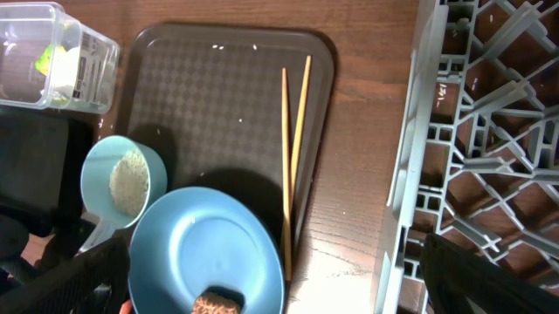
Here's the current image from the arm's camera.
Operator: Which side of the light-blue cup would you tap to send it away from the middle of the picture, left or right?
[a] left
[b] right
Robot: b
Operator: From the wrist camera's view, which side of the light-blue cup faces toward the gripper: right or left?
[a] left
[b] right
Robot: b
